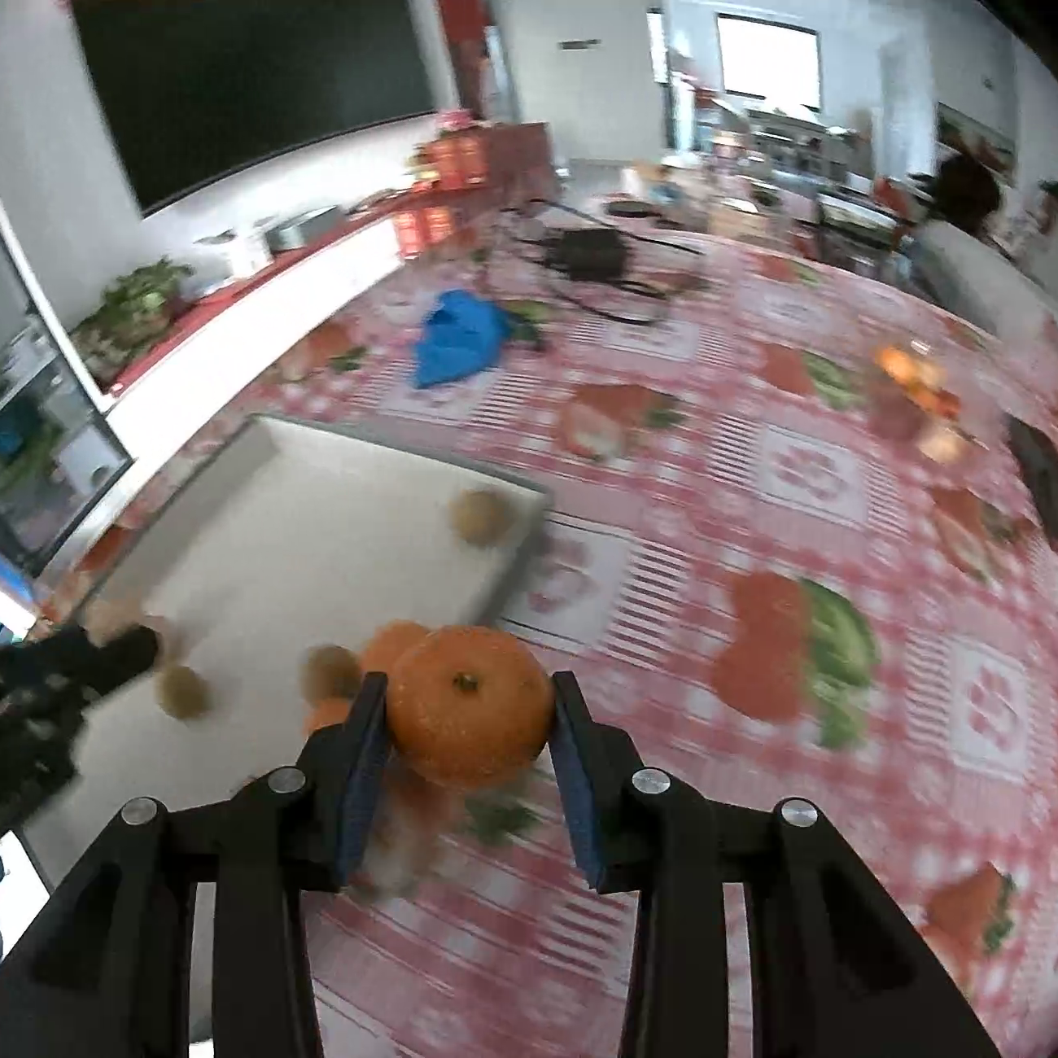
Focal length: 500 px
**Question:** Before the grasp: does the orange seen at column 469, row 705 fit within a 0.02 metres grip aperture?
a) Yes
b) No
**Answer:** b

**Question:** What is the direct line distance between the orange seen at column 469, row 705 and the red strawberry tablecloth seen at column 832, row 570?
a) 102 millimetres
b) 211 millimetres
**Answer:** b

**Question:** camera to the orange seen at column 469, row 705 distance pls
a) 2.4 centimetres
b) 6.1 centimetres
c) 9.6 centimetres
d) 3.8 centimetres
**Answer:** c

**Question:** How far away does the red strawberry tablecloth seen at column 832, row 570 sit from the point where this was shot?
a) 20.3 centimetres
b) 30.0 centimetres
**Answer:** a

